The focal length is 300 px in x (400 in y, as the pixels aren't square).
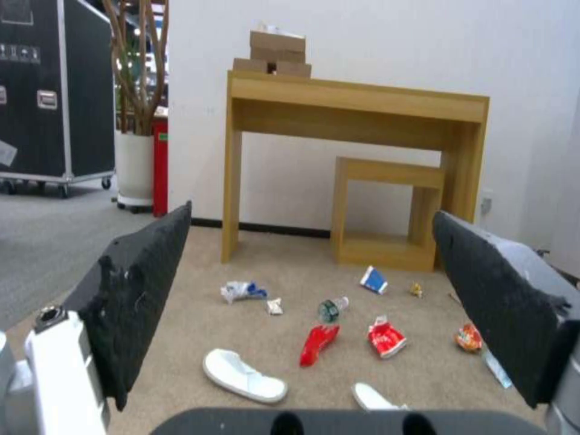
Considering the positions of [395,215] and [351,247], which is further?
[395,215]

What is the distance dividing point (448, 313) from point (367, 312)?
15.58 inches

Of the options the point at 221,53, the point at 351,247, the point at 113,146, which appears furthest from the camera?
the point at 113,146

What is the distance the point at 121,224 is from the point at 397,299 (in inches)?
74.25

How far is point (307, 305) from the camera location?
129.9cm

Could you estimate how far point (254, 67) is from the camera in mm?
1542

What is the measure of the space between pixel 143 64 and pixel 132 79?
13.5 centimetres

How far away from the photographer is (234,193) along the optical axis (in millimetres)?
1738

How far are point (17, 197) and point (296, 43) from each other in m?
2.580

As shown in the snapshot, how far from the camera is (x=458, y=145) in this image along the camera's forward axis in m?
1.730

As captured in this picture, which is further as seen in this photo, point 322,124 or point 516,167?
point 516,167

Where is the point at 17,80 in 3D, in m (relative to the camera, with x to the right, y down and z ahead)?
(-2.232, -0.851, 2.391)

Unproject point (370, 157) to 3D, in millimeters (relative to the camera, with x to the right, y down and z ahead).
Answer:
(611, -346, 2201)

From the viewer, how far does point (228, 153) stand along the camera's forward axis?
1.555m

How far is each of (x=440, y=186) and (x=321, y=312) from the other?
3.326ft

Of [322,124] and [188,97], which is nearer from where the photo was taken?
[322,124]

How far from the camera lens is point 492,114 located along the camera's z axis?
7.033 feet

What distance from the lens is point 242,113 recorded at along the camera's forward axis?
1825 millimetres

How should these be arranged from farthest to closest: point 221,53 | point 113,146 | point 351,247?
1. point 113,146
2. point 221,53
3. point 351,247

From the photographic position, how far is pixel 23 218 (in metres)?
2.032

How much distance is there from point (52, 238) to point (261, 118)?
1377 millimetres

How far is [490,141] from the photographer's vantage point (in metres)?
2.172

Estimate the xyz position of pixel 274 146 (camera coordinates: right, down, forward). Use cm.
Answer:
(-10.9, -40.5, 219.4)
